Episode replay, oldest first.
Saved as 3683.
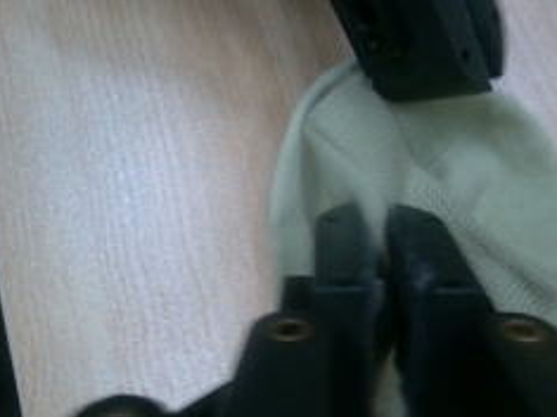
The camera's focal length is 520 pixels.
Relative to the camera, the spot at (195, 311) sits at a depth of 122 mm.
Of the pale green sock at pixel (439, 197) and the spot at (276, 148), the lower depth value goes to the pale green sock at pixel (439, 197).
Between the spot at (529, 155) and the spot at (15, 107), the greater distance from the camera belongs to the spot at (15, 107).
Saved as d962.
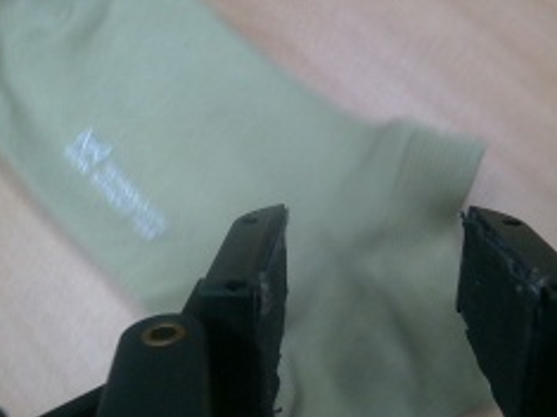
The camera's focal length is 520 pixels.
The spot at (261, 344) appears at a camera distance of 75 mm.
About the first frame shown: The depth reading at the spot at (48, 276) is 127 mm.
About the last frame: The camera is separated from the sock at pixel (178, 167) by 149 mm.
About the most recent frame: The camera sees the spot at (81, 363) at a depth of 133 mm.
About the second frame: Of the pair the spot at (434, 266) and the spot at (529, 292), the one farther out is the spot at (434, 266).
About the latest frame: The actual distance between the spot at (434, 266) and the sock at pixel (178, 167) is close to 75 mm.
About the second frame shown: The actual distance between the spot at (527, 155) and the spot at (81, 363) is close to 131 mm.
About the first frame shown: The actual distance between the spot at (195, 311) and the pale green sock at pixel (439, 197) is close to 62 mm.
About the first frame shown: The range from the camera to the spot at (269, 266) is 121 mm.
